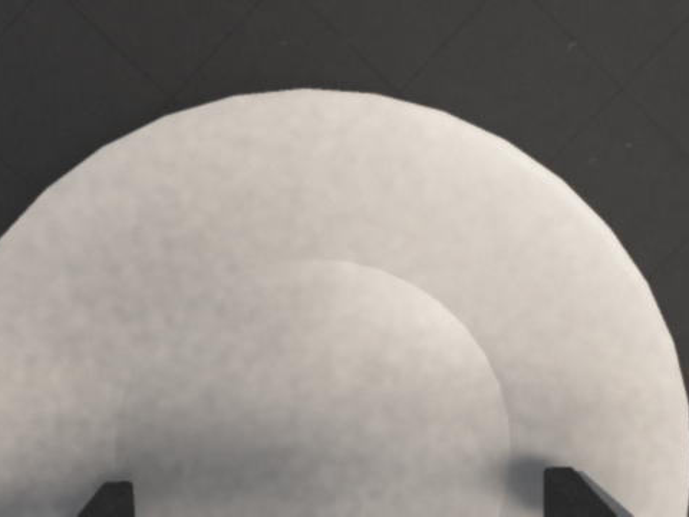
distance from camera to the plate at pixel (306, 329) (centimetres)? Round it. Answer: About 15 centimetres
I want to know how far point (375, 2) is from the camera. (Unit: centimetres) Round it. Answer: About 15 centimetres
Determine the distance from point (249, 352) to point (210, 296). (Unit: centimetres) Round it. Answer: About 2 centimetres
